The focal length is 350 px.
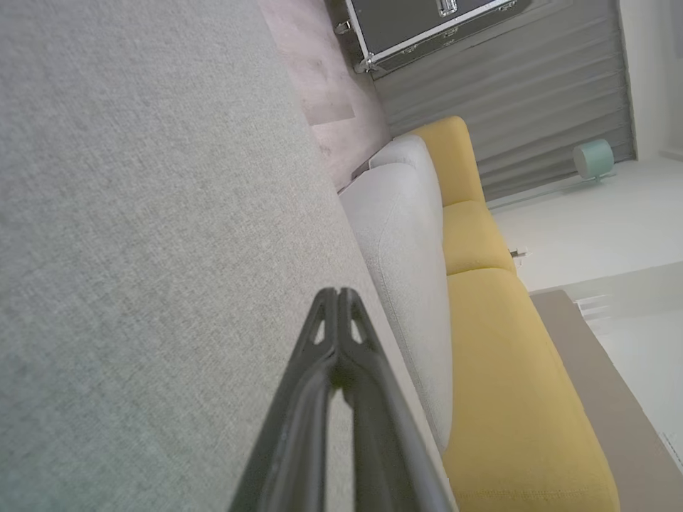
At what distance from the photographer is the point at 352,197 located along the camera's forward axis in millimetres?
1015

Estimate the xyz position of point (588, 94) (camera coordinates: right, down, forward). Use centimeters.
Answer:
(212.8, -140.1, 301.9)

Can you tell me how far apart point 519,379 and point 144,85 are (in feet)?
3.601

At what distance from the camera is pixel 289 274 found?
21.8cm

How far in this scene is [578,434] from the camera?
31.08 inches

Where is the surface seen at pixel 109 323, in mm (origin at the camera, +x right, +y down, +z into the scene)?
(-77, 23, 111)

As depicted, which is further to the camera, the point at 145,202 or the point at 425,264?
the point at 425,264

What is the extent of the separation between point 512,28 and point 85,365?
377.2 centimetres

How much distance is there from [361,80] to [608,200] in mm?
2042

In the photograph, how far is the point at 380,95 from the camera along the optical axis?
335.2 centimetres

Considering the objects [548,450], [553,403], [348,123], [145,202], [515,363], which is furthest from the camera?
[348,123]

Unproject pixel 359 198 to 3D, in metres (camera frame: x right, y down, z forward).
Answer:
(0.050, -0.164, 0.991)

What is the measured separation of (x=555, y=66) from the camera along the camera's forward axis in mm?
2990

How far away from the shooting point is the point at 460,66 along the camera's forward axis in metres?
3.136

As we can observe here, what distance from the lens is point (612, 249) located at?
6.378 feet

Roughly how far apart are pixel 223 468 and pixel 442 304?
0.975m

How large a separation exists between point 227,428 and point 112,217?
3.76 inches

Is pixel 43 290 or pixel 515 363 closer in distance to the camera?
pixel 43 290

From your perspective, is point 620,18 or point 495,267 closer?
point 495,267

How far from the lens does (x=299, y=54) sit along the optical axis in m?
1.515

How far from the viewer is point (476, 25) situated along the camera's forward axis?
97.71 inches

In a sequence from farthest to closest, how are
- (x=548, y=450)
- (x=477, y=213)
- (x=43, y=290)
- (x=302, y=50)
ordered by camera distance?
(x=477, y=213), (x=302, y=50), (x=548, y=450), (x=43, y=290)

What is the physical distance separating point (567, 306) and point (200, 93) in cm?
192.7
